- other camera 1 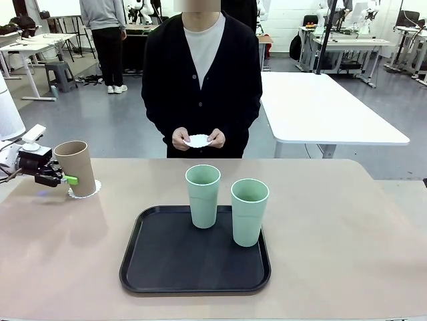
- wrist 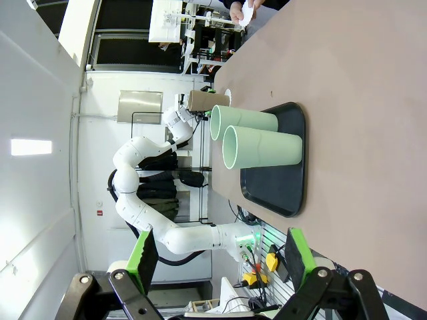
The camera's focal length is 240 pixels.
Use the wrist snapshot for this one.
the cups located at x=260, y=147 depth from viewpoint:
0.5 m
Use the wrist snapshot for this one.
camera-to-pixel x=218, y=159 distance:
1.1 m
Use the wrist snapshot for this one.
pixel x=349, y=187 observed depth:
0.4 m
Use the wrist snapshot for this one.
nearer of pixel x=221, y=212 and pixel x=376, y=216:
pixel x=376, y=216
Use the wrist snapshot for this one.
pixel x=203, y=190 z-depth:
4.5 m
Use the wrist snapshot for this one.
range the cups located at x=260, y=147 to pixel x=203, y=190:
4.1 m
